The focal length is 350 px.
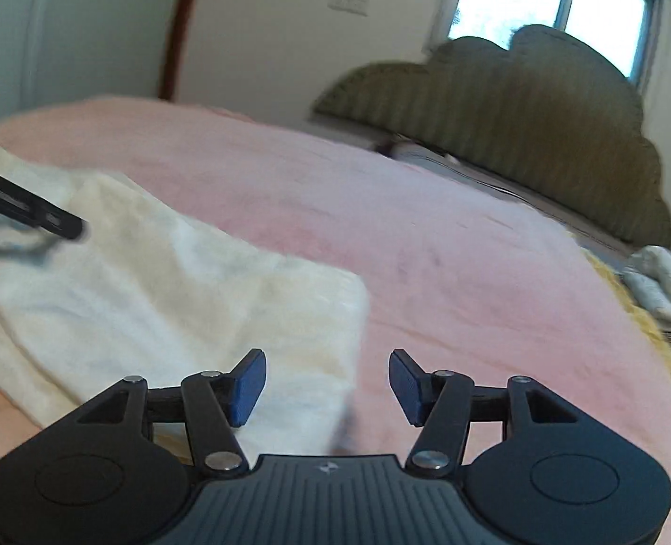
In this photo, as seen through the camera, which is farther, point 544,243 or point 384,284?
point 544,243

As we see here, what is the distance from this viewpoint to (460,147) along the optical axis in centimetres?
132.9

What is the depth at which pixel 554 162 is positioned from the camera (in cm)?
125.2

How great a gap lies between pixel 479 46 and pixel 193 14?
127.9 cm

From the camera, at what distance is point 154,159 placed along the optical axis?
1.395ft

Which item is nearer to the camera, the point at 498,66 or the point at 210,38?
the point at 498,66

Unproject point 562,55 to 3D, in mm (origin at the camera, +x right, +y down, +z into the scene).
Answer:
(938, -894, 1034)

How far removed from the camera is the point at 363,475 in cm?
5.3

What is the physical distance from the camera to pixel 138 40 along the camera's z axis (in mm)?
1083

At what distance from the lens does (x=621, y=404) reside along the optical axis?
25.7cm

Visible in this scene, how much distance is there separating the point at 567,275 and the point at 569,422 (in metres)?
0.541

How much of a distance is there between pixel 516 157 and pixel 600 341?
1176 millimetres

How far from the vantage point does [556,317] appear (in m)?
0.365

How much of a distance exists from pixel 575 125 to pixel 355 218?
1.350 meters

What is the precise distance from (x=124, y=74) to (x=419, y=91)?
122.5 centimetres

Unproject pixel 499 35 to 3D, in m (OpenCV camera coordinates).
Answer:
(0.691, -0.996, 1.125)

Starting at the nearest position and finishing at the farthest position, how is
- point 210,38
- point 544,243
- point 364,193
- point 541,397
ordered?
1. point 541,397
2. point 364,193
3. point 544,243
4. point 210,38

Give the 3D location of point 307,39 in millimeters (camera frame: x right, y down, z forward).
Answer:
(-113, -974, 1252)

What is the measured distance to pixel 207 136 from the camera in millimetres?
567

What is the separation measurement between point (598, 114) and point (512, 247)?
122.4cm

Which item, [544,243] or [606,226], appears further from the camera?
[606,226]

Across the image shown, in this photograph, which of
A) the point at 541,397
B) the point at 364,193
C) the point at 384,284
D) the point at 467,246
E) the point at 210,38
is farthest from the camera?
the point at 210,38

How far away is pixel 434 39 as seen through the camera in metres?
1.172
